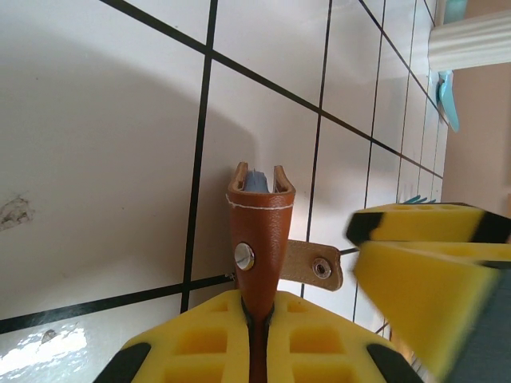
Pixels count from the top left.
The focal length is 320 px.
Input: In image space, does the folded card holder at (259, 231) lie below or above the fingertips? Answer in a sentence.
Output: The folded card holder at (259, 231) appears above the fingertips in the image.
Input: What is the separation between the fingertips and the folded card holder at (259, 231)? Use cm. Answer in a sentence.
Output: The folded card holder at (259, 231) is located 3 cm from the end effector's fingertips.
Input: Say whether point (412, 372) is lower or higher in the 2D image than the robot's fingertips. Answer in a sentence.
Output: Point (412, 372) is lower in the 2D image.
